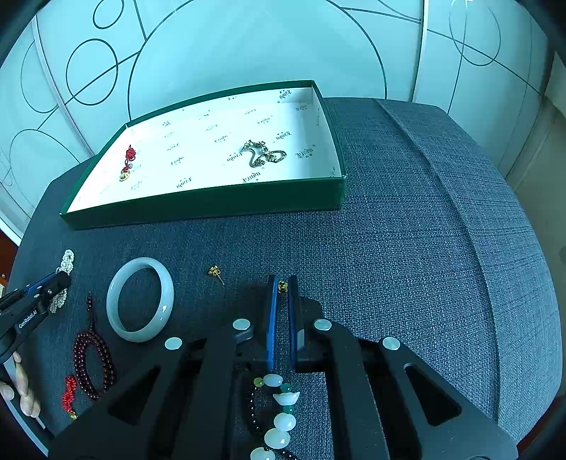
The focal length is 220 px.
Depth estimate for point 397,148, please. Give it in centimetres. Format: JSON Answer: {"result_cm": 20.7}
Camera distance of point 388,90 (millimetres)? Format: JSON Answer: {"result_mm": 310}
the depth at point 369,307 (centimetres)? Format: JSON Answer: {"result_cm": 12.3}
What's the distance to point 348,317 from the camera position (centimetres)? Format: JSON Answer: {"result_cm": 12.1}
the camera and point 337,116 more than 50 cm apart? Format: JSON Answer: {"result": false}
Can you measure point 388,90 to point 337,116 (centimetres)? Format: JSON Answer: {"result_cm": 17.9}
